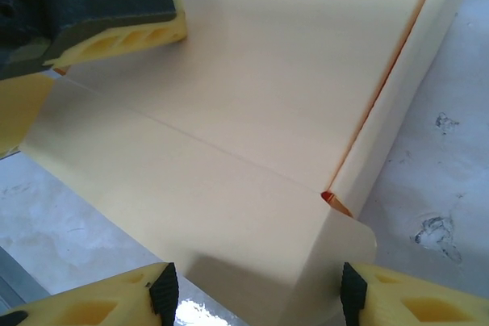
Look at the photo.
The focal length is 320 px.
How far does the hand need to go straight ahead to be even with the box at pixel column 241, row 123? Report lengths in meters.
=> Roughly 0.027 m
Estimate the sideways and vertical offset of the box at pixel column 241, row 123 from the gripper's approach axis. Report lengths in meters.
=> Left 0.006 m; up 0.039 m
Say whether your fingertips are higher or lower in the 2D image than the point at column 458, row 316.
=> Higher
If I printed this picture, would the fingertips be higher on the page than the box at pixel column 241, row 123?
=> No
